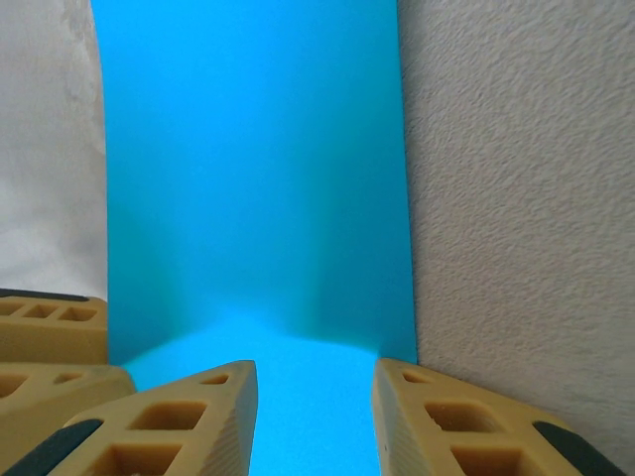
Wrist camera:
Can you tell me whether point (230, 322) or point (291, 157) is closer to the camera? point (291, 157)
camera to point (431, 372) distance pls 8.2 centimeters
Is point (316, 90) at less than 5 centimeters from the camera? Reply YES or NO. NO
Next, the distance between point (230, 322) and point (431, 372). 6.0 centimeters
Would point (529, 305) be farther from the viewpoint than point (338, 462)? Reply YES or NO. NO
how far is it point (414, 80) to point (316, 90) 2.0 centimeters
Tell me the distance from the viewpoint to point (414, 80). 6.7 centimeters
